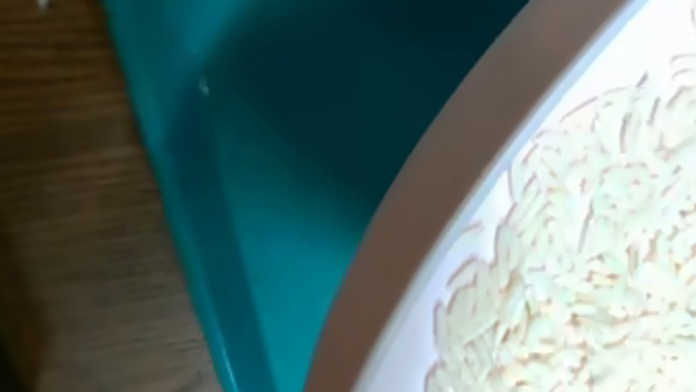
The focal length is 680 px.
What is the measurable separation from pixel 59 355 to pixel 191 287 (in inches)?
2.16

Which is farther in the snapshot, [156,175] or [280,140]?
[280,140]

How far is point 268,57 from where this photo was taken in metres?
0.19

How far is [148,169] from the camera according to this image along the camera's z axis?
0.19 metres

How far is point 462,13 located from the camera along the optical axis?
199 mm

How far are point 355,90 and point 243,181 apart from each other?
0.138ft

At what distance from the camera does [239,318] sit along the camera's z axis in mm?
210

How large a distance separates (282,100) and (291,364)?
90 mm

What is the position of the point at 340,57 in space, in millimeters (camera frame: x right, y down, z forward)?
(-2, -39, 195)

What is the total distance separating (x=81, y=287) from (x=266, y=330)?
61mm

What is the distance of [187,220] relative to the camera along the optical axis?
7.35 inches

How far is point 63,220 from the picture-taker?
0.634 feet

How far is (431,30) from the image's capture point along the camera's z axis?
0.650 ft

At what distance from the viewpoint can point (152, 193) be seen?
197 millimetres

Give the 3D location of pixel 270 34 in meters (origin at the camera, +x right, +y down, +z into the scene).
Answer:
(-0.022, -0.044, 0.189)

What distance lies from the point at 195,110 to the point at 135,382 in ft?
0.32

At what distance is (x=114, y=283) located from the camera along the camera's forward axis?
0.20m

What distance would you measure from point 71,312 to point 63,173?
46 millimetres

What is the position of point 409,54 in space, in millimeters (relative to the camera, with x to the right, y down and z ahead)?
(17, -40, 199)
